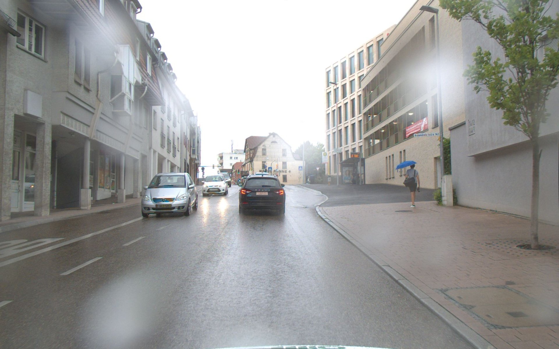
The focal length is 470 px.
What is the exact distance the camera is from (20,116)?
16.4 metres

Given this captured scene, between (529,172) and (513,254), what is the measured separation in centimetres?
700

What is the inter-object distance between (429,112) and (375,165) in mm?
15602

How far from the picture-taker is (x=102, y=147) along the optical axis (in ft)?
84.5

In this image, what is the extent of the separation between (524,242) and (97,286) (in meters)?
7.76

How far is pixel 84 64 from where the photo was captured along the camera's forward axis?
66.4ft

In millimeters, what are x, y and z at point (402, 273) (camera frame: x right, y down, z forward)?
(1812, 1487, 7211)

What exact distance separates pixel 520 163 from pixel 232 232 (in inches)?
361

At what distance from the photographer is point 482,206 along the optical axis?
56.3ft

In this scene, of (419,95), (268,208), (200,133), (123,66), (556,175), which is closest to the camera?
(556,175)

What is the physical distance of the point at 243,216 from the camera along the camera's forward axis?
55.3ft

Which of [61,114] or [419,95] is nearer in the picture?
[61,114]

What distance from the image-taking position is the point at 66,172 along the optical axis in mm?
25398

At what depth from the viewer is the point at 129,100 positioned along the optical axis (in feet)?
81.2

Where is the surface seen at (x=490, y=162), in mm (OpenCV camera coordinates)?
(7274, -297, 16556)

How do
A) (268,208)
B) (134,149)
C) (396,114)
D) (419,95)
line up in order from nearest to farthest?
(268,208)
(134,149)
(419,95)
(396,114)

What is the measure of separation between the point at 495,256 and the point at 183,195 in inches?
496

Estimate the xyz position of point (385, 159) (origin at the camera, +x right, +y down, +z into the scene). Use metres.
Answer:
(10.38, -1.21, 48.21)

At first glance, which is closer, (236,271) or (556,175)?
(236,271)

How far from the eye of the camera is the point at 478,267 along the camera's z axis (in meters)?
7.34

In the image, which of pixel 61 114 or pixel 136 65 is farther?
pixel 136 65

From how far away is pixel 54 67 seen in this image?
18328 millimetres

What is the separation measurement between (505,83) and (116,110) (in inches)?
754
